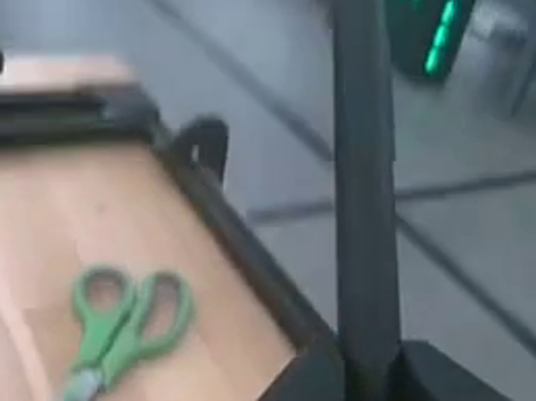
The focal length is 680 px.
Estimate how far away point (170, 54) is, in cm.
292.2
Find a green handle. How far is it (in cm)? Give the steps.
Pixel: (135, 348)
Opposite edges: (127, 322), (175, 346)
Span in pixels = √((175 − 127)² + (346 − 322)²) = 54 px
Actual span ≈ 3.3 cm
Depth = focal length × actual span / span in pixels = 680 × 3.3 / 54 = 41.6 cm
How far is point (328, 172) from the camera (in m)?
2.36
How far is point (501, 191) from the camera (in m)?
2.53
